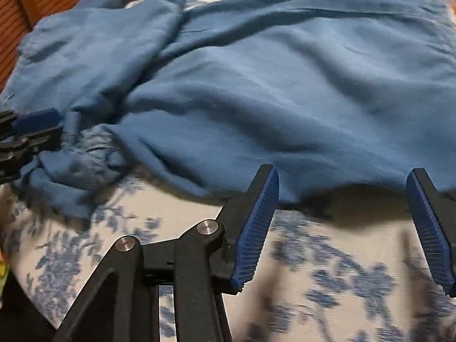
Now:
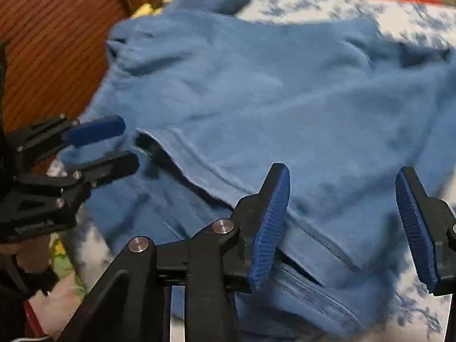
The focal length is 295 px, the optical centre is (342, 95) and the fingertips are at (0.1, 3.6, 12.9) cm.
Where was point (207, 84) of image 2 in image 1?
[78, 53]
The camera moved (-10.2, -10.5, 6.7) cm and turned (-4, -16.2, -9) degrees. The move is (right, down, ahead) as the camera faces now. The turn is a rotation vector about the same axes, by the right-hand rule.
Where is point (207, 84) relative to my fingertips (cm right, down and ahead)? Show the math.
In image 1: (78, 53)
Lens distortion: too large to triangulate
Estimated depth ≈ 25.3 cm
Right of the camera ≈ -12.4 cm
Down from the camera ≈ -1.0 cm
Offset = (right, down, depth) − fingertips = (-12.4, -1.0, 25.3) − (0.1, 3.6, 12.9) = (-12.5, -4.6, 12.4) cm
Would closing now pinch that exact spot? no
